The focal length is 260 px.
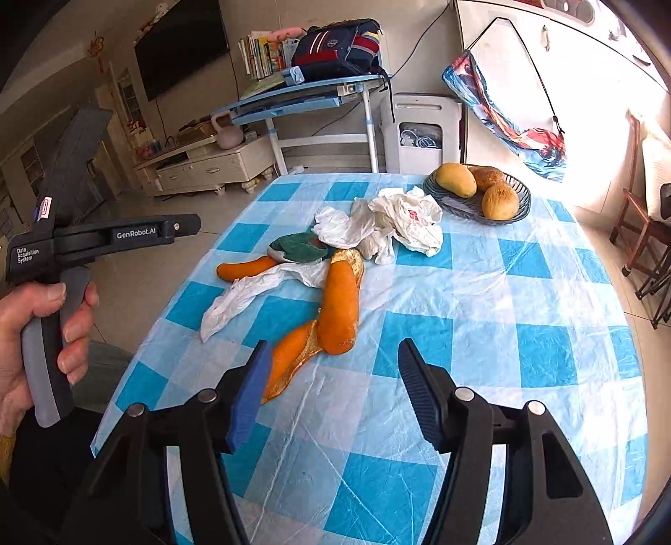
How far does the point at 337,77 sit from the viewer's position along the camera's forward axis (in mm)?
735

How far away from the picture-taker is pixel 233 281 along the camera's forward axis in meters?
0.250

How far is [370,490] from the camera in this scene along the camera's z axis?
0.368ft

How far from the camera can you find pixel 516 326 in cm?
16.7

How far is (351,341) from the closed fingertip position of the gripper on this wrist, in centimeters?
5.3

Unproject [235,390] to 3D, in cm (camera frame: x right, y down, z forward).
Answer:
(-3.3, 3.6, 7.6)

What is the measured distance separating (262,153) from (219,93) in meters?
0.705

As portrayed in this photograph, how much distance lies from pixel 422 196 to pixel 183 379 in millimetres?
312

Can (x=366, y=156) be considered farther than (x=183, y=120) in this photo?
No

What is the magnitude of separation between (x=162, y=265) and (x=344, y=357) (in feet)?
4.321

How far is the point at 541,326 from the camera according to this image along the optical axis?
159mm

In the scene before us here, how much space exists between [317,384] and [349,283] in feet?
0.272

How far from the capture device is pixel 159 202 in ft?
6.214

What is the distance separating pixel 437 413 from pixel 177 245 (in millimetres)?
1495

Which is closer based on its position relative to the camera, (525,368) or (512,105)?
(525,368)

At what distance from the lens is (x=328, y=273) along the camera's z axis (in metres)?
0.221

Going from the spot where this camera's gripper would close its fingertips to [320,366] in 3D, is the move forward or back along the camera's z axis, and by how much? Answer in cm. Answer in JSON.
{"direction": "forward", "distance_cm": 4.9}

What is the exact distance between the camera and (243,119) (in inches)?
38.85

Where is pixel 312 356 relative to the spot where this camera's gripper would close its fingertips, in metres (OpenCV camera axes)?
(-0.018, 0.019, 0.056)

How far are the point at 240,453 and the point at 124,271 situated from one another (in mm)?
1638

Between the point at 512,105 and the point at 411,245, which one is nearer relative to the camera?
the point at 411,245

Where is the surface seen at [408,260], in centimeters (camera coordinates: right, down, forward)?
(6.9, -2.1, 24.0)

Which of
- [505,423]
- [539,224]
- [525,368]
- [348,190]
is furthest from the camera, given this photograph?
[348,190]

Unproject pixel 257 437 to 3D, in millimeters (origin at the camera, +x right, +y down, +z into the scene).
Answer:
(-53, 105, 145)

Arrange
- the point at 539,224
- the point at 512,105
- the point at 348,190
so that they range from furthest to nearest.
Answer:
1. the point at 512,105
2. the point at 348,190
3. the point at 539,224

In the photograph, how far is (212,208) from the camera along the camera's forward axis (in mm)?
1448

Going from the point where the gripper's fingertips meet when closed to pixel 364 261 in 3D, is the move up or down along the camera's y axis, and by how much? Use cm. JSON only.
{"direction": "up", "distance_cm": 5.6}
